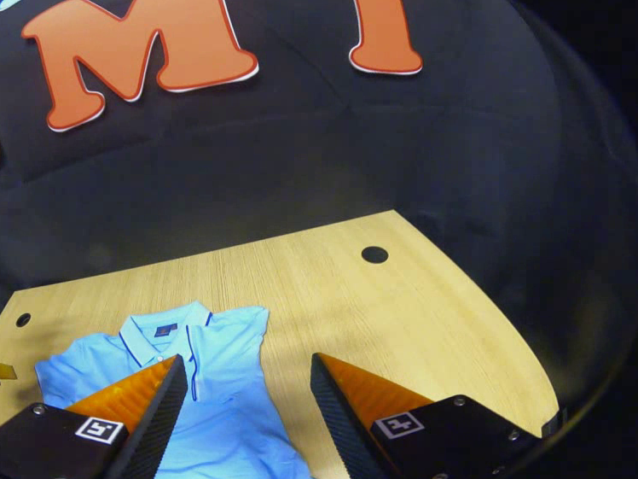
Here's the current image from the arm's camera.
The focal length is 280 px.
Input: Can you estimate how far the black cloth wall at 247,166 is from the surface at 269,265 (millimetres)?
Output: That's roughly 216 mm.
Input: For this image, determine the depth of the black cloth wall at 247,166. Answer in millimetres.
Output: 451 mm, roughly.
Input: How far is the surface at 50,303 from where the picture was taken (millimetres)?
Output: Around 383 mm.
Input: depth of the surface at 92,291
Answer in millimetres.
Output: Close to 437 mm.
